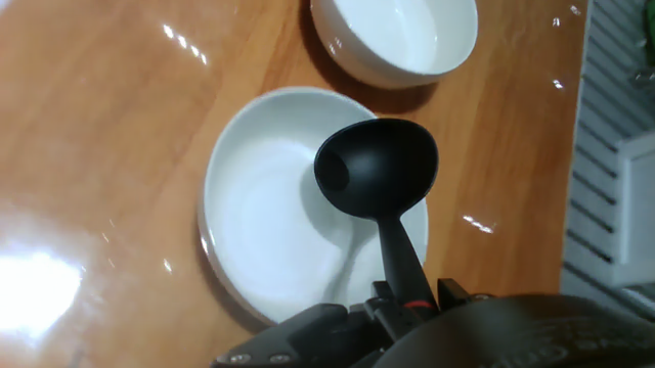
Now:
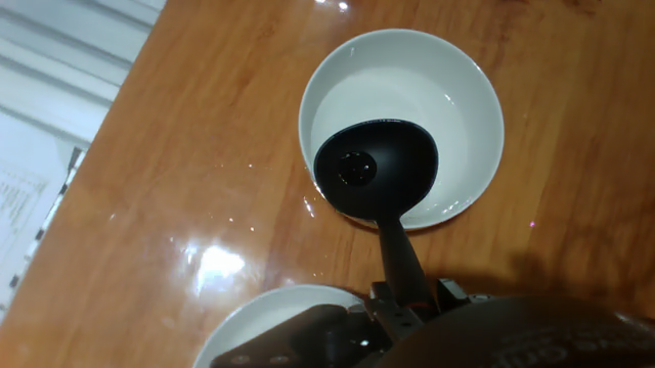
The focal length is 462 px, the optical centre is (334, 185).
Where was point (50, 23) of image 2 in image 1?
out of view
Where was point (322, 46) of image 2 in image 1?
out of view
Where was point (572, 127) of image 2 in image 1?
[497, 65]
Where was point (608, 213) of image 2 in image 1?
[522, 133]
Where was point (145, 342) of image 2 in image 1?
[122, 159]
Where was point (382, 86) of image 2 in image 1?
out of view
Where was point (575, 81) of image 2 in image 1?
[498, 33]
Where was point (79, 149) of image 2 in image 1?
out of view
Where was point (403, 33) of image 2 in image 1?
out of view
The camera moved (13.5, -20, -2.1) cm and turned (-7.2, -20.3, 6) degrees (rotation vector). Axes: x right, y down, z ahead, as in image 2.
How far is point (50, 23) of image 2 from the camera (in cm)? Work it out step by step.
Same point in image 1: out of view, so can't triangulate
Depth by eye ≈ 47.2 cm
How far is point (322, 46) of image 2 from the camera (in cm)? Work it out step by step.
Same point in image 1: out of view, so can't triangulate
Depth by eye ≈ 49.6 cm
